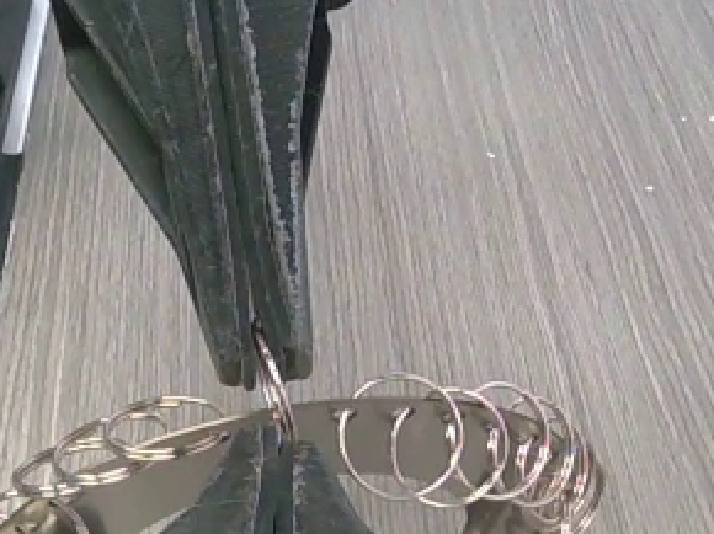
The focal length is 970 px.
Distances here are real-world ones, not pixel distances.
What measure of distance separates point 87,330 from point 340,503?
0.282 meters

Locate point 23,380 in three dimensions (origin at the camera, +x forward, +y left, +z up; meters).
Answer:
(0.357, 0.127, -0.043)

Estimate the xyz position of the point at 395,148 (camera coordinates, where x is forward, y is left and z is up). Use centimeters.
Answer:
(45.4, -1.7, 5.4)

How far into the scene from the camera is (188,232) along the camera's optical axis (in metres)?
0.149

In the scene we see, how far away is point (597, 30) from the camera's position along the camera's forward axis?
522 millimetres

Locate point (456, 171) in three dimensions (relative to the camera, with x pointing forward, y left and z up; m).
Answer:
(0.447, -0.044, 0.043)

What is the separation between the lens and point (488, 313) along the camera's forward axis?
15.52 inches

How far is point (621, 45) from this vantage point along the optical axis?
516 millimetres

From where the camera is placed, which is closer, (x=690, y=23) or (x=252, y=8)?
(x=252, y=8)

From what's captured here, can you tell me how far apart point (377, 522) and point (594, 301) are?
5.41 inches

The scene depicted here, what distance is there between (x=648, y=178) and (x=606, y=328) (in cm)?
9.3

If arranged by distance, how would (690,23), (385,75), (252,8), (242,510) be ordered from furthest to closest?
(690,23) → (385,75) → (252,8) → (242,510)

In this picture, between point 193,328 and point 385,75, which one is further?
point 385,75

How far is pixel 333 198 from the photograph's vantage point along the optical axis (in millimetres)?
431

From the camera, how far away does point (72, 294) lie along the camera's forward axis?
386mm

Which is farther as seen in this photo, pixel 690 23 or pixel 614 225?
pixel 690 23

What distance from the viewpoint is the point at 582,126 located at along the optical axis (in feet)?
1.550

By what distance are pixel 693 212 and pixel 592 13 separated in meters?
0.145

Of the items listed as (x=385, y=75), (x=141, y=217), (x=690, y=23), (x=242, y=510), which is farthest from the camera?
(x=690, y=23)

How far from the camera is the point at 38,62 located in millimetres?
478

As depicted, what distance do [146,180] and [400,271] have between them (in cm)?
23.4

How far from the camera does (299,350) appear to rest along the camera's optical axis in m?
0.156
